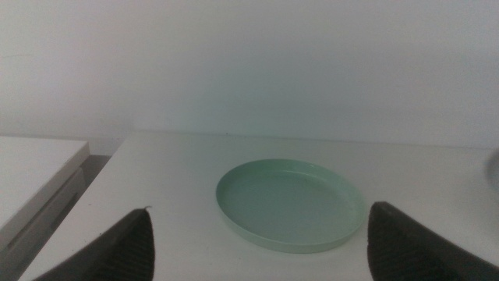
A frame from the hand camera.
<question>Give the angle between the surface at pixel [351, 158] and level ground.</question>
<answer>0 deg</answer>
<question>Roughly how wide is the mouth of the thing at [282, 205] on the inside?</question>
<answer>179 millimeters</answer>
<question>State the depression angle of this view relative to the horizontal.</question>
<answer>25 deg</answer>
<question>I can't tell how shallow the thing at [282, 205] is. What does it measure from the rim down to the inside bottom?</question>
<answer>16 millimeters</answer>
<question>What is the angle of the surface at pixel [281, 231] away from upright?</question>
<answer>90 deg</answer>
